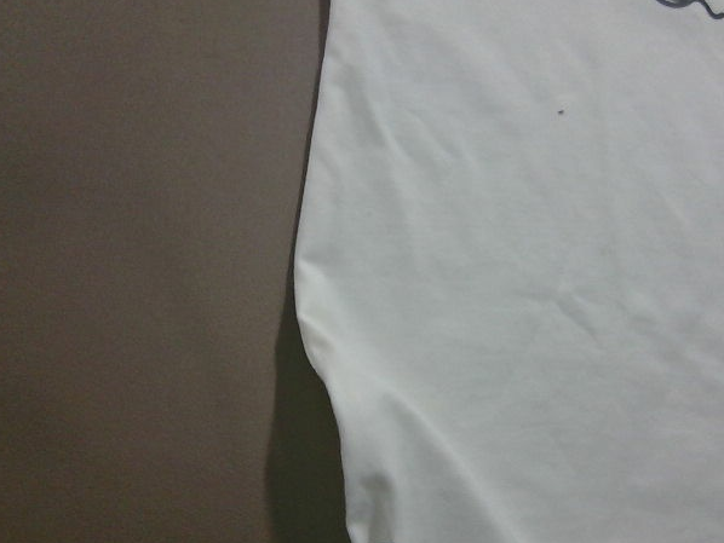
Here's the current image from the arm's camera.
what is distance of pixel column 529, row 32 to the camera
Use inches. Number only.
9.3
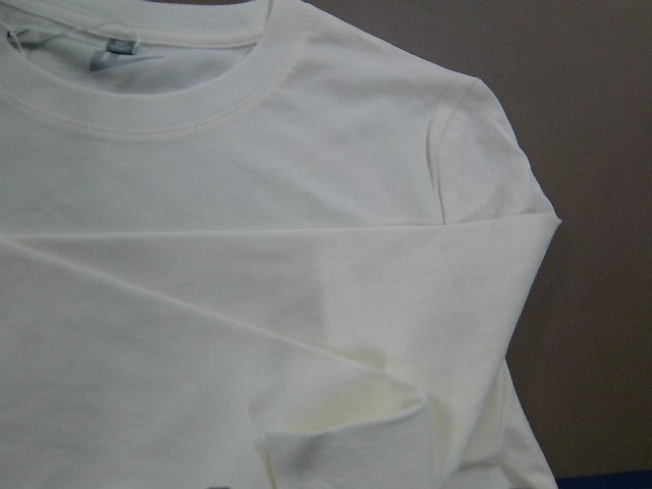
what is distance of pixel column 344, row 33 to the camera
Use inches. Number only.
11.6
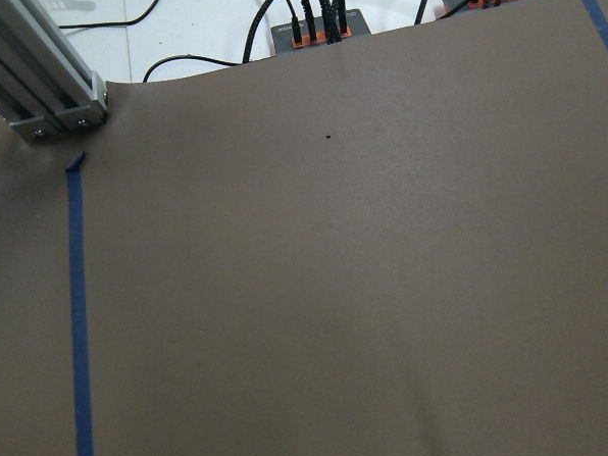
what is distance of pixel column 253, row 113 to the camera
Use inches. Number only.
13.8
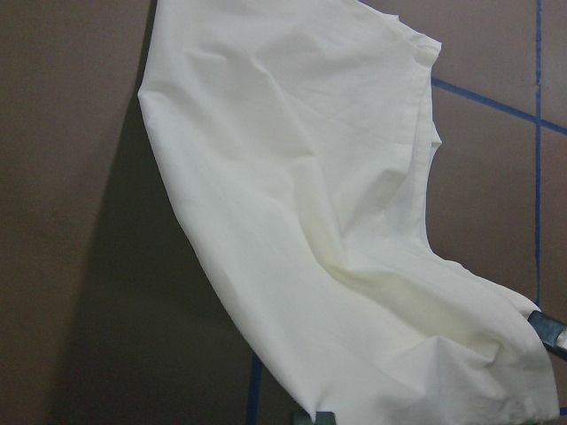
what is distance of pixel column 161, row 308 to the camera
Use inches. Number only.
13.4
